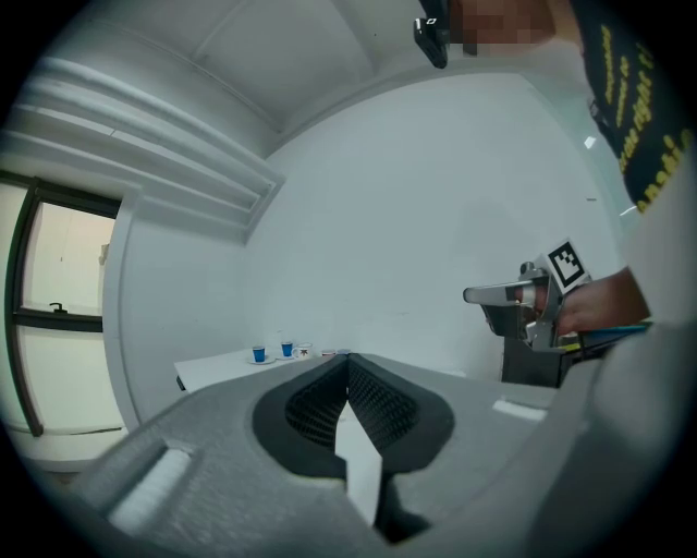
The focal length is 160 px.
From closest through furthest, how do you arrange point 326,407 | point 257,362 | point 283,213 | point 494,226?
point 326,407, point 494,226, point 257,362, point 283,213

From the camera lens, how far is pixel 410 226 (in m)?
0.69

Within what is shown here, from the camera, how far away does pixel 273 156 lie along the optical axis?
136.9 cm

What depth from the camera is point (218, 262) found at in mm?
1144

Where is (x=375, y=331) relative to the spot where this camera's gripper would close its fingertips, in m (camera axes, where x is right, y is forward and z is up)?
(0.121, 0.618, -0.200)

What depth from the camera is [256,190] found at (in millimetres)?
1242

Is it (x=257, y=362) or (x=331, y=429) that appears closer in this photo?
(x=331, y=429)

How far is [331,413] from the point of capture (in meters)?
0.08

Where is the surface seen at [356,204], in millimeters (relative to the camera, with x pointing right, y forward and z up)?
(51, 840, 391)

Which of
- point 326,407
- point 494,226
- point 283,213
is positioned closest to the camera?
point 326,407

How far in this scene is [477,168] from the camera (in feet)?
1.81

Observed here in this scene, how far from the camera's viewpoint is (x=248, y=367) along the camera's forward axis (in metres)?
0.68

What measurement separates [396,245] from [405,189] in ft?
0.95

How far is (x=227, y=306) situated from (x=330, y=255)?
1.00 m

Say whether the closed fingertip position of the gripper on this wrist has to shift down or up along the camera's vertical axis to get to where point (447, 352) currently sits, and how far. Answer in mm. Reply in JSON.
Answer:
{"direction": "down", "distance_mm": 251}

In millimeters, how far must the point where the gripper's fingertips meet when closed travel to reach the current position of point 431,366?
668

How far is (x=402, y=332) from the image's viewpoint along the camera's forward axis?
66.8 centimetres

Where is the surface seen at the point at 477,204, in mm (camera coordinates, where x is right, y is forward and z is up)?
(552, 556, 308)

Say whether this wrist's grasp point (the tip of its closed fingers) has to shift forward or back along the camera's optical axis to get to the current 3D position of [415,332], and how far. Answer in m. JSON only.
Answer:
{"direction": "forward", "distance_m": 0.532}

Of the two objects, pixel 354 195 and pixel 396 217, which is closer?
pixel 396 217

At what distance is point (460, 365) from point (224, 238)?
1788 millimetres

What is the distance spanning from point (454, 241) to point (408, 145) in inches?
23.20

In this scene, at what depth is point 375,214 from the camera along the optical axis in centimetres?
78.3

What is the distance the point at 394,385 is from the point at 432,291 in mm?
651

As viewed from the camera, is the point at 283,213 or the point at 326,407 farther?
the point at 283,213

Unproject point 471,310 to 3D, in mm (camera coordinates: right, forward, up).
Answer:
(482, 546, -129)

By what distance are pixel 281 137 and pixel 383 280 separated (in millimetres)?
2161
